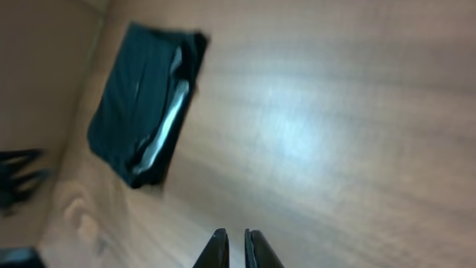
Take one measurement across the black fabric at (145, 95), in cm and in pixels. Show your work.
Real size ~ 27.4 cm
Endpoints: (119, 175), (167, 32)
Apparent size = sqrt((167 - 119)**2 + (175 - 32)**2) = 151 px
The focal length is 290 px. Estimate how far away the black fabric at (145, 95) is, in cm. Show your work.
Distance = focal length * real size / apparent size = 290 * 27.4 / 151 = 52.6 cm
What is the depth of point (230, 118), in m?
0.415
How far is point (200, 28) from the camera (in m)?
0.495
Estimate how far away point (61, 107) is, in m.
0.781
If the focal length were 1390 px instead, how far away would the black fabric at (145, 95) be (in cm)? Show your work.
Distance = focal length * real size / apparent size = 1390 * 27.4 / 151 = 252.2 cm
